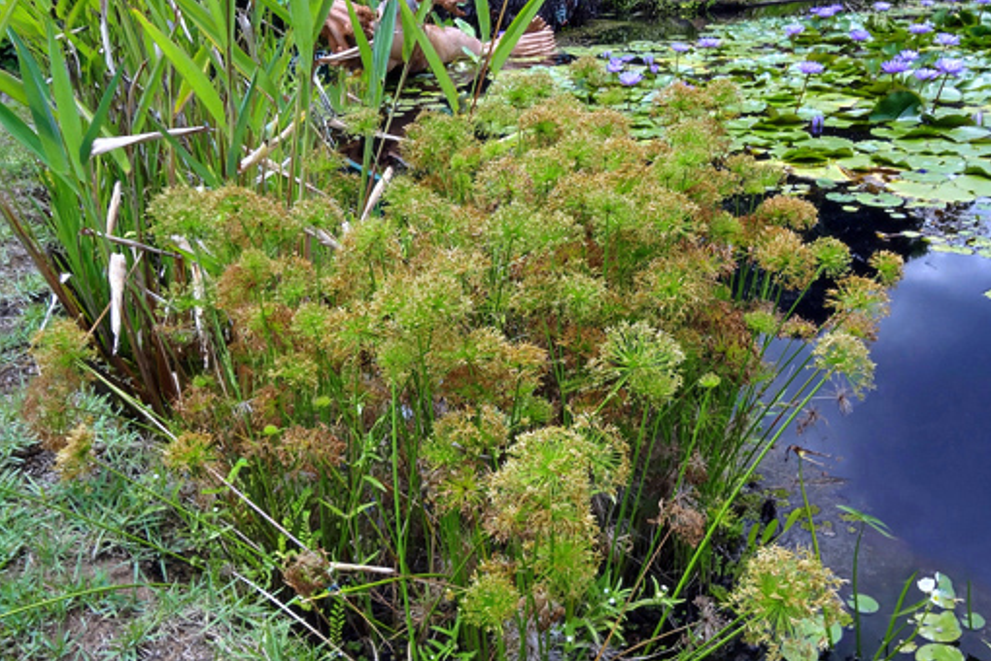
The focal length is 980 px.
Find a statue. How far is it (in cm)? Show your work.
Location: (436, 34)
Endpoints: (321, 32), (554, 35)
Apparent span = sqrt((554 - 321)^2 + (35 - 32)^2) = 233 px
True span: about 80.0 cm
Distance = focal length * true span / apparent span = 980 * 80.0 / 233 = 336.5 cm
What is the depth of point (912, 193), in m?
2.287
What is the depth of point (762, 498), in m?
1.409
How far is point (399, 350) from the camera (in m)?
0.821
